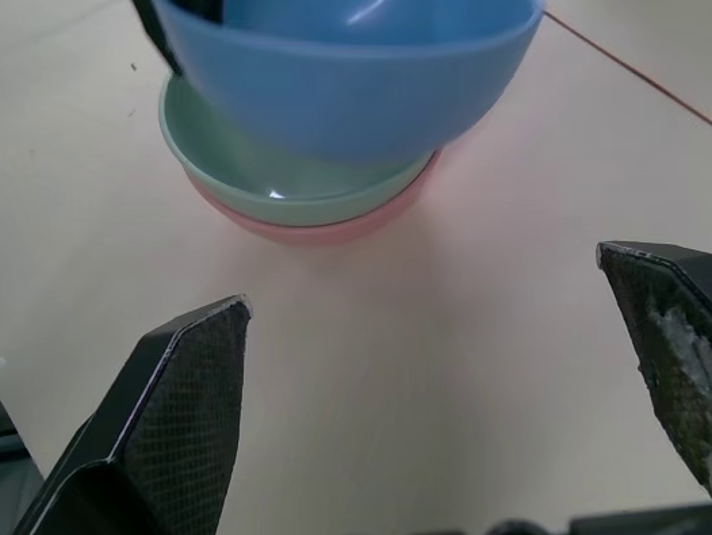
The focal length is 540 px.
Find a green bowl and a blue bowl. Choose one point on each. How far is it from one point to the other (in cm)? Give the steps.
Green bowl: pixel (265, 183), depth ≈ 27.6 cm
Blue bowl: pixel (347, 20), depth ≈ 24.5 cm
Gap in the image plane ≈ 8.3 cm
Depth gap = 27.6 − 24.5 = 3.1 cm
Distance = √(gap in the image plane² + depth gap²) = √(8.3² + 3.1²) = 8.9 cm
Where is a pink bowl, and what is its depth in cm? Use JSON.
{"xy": [347, 230], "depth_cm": 25.5}
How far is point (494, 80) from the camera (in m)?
0.164
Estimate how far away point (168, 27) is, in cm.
15.3
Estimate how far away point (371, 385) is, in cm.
24.0
